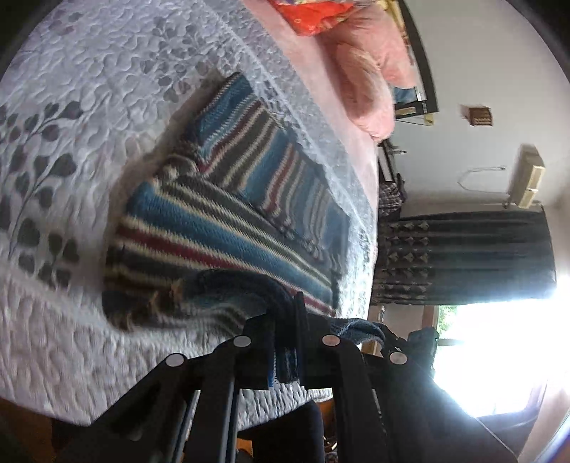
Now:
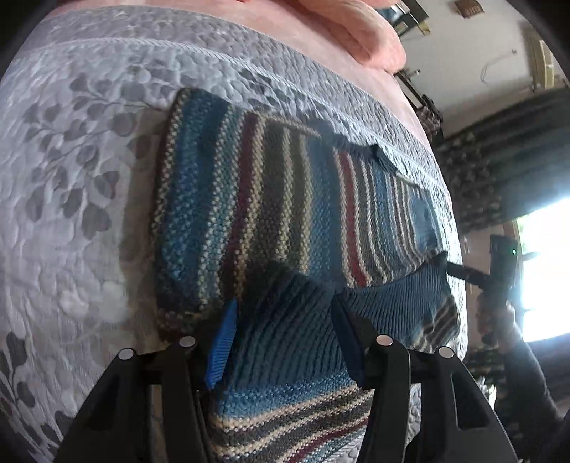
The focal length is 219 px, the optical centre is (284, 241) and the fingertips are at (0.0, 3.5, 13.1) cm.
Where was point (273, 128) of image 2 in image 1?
[264, 115]
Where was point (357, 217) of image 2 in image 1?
[282, 187]
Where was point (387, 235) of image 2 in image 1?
[300, 207]
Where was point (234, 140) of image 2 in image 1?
[246, 108]
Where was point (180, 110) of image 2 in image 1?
[232, 80]
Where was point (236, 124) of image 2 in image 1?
[250, 102]
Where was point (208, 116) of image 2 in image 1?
[242, 91]
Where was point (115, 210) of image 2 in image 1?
[182, 98]
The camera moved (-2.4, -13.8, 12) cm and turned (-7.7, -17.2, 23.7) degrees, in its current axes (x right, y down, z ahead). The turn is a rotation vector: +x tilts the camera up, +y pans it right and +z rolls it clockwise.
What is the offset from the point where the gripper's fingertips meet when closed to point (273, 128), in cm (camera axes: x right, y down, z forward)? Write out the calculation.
In image 1: (264, 115)
Lens distortion: too large to triangulate
Depth ≈ 18.0 cm
Right of the camera ≈ -1.1 cm
Down from the camera ≈ -10.3 cm
From the fingertips = (right, down, depth) − fingertips = (-1.1, -10.3, 18.0) − (0.0, 3.5, 13.1) = (-1.1, -13.8, 4.9) cm
Between the fingers? no
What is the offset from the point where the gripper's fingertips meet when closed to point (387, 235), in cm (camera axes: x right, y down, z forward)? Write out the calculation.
In image 1: (300, 207)
Lens distortion: small
Corrected for the turn = (300, 207) rotated by (7.7, 17.2, -23.7) degrees = (346, 155)
Shift in y = 155 − 235 = -80 px
Pixels from centre = 155 − 241 = -86 px
Depth = (focal length × move down − pixels from centre × move ahead) / shift = (219 × (-13.8) − (-86) × 12) / (-80) = (-3022.2 − (-1032)) / (-80) = -1990.2 / (-80) = 24.9 cm
Right of the camera ≈ 12.6 cm
Down from the camera ≈ -0.8 cm
From the fingertips = (right, down, depth) − fingertips = (12.6, -0.8, 24.9) − (0.0, 3.5, 13.1) = (12.6, -4.3, 11.8) cm
Between the fingers? no
